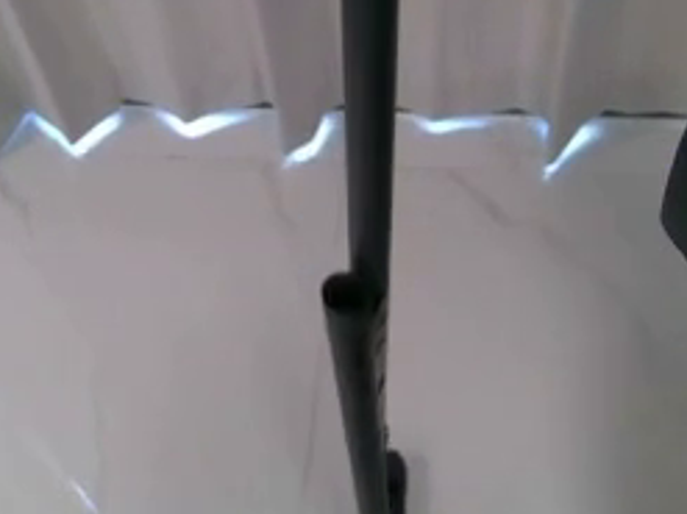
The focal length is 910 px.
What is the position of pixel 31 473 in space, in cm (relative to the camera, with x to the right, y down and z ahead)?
(-40.8, 28.3, 117.8)

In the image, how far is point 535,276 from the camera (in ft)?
4.300

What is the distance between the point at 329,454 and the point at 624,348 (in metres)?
0.414

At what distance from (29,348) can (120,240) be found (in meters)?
0.211

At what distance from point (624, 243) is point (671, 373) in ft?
0.655

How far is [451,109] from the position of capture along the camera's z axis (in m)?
1.426

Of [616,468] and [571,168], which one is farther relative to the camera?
[571,168]

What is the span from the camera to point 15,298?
1.314m

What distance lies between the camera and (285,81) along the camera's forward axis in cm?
130.7

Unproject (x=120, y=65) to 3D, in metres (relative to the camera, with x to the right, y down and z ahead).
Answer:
(-0.357, -0.307, 1.411)

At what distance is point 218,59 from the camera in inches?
53.33

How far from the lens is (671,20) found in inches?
49.44

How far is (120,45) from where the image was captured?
1368 millimetres

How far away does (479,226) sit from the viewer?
135.9cm

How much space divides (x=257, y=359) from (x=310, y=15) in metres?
0.481

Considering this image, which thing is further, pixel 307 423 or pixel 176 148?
pixel 176 148

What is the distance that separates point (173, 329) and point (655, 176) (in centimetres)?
72.7

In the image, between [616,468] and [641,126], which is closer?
[616,468]

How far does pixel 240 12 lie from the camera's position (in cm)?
125.8

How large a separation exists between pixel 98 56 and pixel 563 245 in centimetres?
75.6

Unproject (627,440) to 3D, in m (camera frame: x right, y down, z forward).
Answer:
(0.345, 0.223, 1.184)
